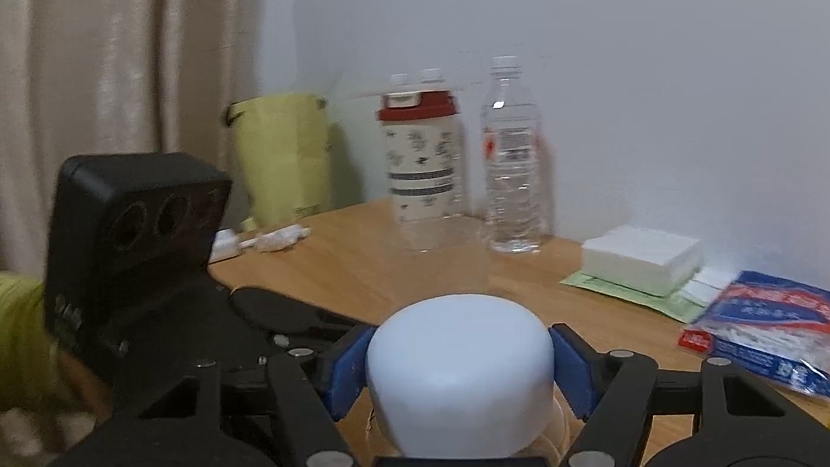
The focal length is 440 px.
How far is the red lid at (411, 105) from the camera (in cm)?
44.6
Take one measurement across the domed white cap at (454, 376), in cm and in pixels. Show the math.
Real span ≈ 5.4 cm
Edges: (367, 376), (553, 376)
Span in pixels = 553 − 367 = 186 px
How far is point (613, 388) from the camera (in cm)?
8.5
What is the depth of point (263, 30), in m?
1.03
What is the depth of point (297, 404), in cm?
7.5
